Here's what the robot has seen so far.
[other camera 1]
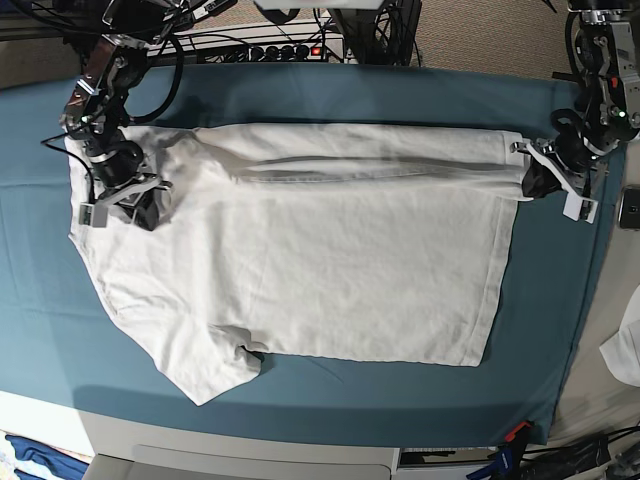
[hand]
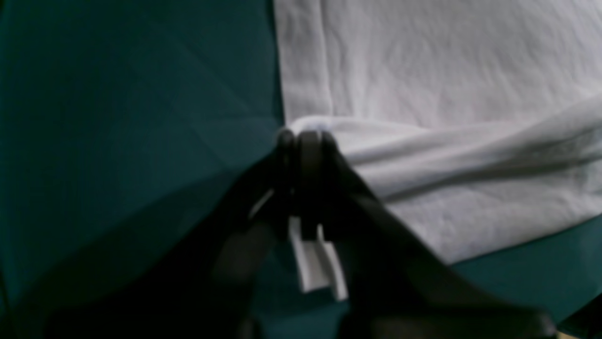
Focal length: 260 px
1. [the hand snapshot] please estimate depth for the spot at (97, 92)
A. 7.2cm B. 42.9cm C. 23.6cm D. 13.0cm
D. 13.0cm
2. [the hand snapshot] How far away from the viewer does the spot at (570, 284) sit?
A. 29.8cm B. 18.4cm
B. 18.4cm
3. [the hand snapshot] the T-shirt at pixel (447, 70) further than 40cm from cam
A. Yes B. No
B. No
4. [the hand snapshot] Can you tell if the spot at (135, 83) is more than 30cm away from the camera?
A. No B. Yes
A. No
